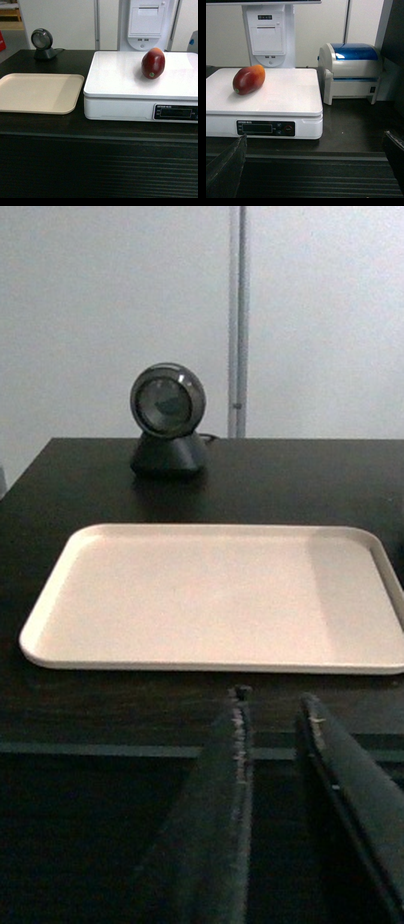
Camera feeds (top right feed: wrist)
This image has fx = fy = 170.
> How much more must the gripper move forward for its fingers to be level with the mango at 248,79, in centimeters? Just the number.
29.8
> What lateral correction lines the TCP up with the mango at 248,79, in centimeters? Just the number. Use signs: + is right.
-13.4
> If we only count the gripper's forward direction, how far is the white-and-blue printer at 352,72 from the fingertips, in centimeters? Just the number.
39.7
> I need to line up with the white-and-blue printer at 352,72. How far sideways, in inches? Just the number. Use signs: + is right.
+5.6
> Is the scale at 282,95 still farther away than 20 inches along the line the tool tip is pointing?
no
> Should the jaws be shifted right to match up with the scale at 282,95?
no
